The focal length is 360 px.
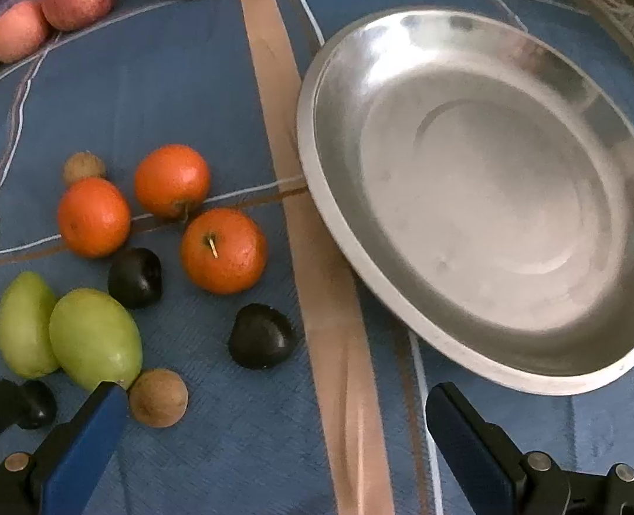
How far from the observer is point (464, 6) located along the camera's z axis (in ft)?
0.80

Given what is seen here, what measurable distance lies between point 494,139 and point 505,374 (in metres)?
0.14

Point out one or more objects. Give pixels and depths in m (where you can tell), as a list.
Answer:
- worktop (159,57): 0.210 m
- steel plate (628,360)

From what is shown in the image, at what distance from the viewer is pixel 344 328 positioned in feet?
0.50

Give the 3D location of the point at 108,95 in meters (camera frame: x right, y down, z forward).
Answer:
(-0.139, -0.116, 0.200)

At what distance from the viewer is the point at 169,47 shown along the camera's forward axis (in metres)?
0.21

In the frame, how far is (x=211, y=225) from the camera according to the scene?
141mm

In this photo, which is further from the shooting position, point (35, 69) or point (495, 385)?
point (35, 69)

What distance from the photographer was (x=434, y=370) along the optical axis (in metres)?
0.15

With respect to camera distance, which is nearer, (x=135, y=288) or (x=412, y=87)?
(x=135, y=288)

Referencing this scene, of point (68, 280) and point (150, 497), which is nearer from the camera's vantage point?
point (150, 497)

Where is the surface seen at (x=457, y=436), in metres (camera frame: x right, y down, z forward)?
(0.040, 0.047, 0.085)

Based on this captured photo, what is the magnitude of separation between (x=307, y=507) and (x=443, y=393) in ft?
0.27

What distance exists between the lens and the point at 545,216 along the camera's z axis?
175mm

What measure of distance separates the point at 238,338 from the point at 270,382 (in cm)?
2.5

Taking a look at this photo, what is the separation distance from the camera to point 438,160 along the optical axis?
0.605 ft

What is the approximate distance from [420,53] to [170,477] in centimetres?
27.4

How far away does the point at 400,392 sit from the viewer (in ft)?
0.47
